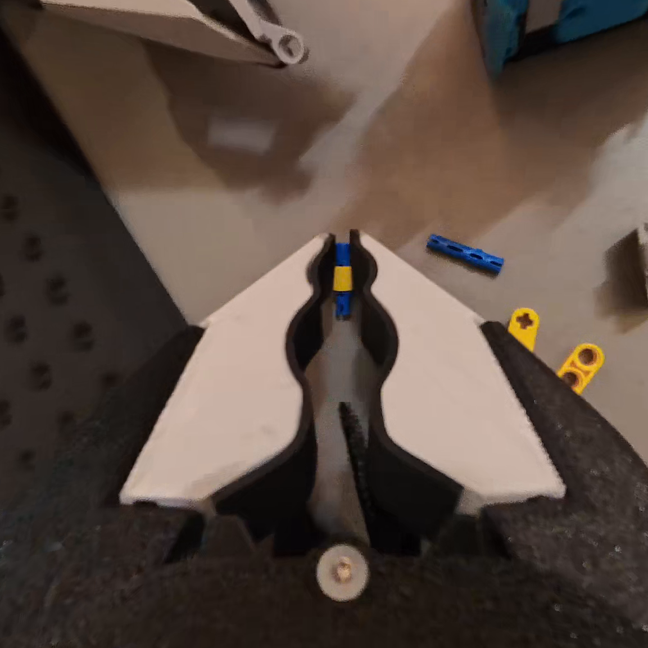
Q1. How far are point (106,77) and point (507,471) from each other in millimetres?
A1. My estimate is 216 mm.

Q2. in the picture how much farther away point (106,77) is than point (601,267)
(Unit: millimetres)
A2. Point (106,77) is 65 mm farther back.

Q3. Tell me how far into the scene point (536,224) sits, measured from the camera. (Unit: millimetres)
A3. Estimated at 132 mm.

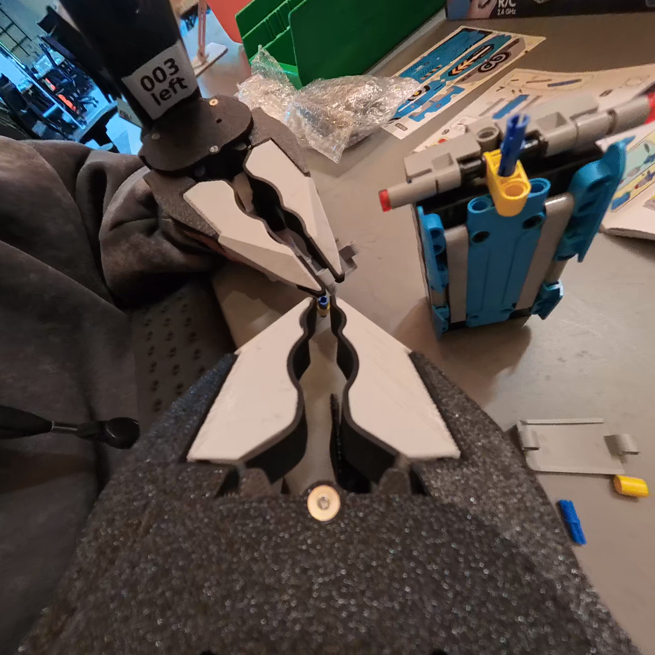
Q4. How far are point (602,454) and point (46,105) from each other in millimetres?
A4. My estimate is 5762 mm.

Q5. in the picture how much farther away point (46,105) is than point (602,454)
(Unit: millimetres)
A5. Point (46,105) is 3360 mm farther back.

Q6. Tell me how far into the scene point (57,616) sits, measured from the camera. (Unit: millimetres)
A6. Estimated at 42 mm.

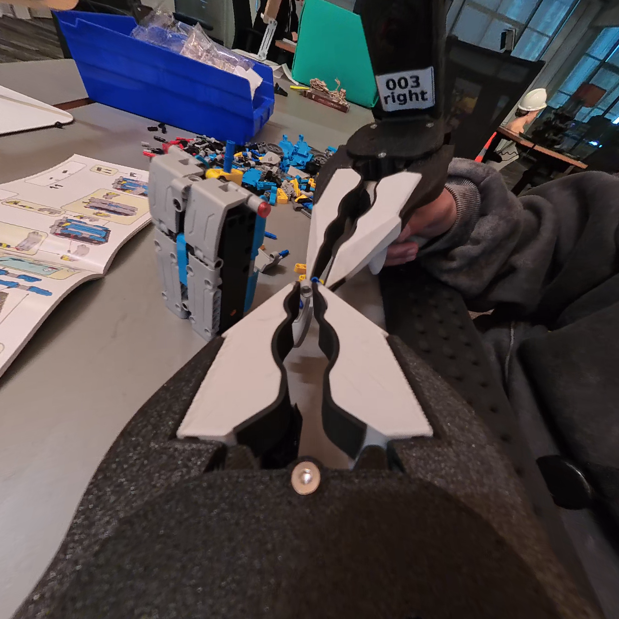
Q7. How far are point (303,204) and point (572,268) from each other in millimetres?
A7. My estimate is 332 mm.

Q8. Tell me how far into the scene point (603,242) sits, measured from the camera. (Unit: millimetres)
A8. Estimated at 256 mm.

